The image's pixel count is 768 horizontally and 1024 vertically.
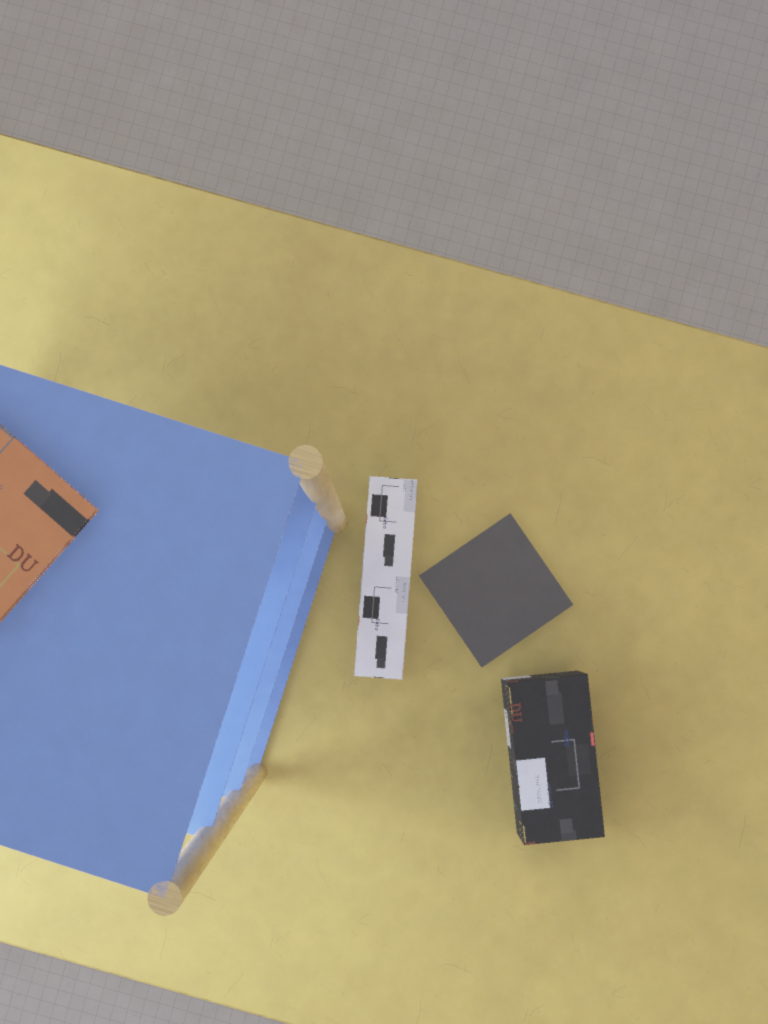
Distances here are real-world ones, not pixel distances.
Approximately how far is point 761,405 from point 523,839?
463 mm

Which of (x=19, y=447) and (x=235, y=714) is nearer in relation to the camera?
(x=19, y=447)

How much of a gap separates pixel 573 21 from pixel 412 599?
1.094 metres

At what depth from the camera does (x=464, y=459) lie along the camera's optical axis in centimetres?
163.8

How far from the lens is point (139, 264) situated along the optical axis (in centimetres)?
164.7

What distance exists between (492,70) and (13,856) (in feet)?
4.252

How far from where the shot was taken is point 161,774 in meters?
0.927

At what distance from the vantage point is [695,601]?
163.1cm

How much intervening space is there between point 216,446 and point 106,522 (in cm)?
7.1

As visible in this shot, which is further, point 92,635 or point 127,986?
point 127,986

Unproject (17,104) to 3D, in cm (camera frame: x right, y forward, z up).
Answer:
(-49.9, 238.4, 55.5)

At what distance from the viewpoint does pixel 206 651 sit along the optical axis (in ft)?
3.053

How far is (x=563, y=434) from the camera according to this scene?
5.379ft

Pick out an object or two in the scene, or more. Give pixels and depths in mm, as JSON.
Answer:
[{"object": "box", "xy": [385, 577], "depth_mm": 1596}]

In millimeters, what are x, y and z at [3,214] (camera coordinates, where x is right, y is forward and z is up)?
(-358, 1650, 280)

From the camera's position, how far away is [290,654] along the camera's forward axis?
1621mm

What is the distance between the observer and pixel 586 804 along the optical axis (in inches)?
60.52

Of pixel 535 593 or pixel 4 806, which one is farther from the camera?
pixel 535 593
